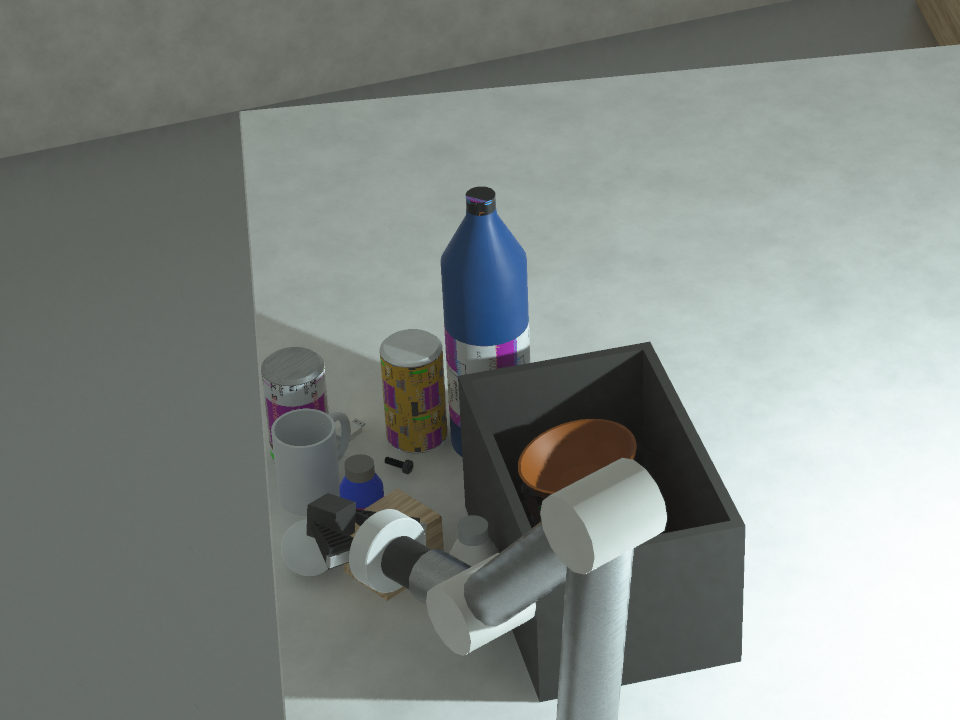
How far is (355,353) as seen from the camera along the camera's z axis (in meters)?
2.835

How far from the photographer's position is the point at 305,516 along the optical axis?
8.556ft

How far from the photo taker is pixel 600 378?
2541 millimetres

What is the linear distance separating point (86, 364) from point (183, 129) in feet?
2.532

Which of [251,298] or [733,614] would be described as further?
[251,298]

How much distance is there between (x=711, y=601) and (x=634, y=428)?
29.0 cm

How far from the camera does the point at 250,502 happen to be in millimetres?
3981

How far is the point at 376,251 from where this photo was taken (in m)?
2.999

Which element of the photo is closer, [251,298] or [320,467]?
[320,467]

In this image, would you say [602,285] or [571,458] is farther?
[602,285]

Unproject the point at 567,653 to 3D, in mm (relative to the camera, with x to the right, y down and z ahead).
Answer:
(72, 241, 2068)

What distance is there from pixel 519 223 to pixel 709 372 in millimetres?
374

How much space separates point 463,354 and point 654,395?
0.208 meters

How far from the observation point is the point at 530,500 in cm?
251.6

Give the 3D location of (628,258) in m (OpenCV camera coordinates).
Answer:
(0.175, -0.120, 2.966)

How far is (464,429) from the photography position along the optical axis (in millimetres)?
2527

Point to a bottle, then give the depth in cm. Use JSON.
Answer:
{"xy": [482, 299], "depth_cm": 253.8}

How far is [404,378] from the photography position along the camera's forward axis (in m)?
2.621

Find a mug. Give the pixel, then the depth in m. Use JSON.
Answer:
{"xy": [308, 456], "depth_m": 2.562}
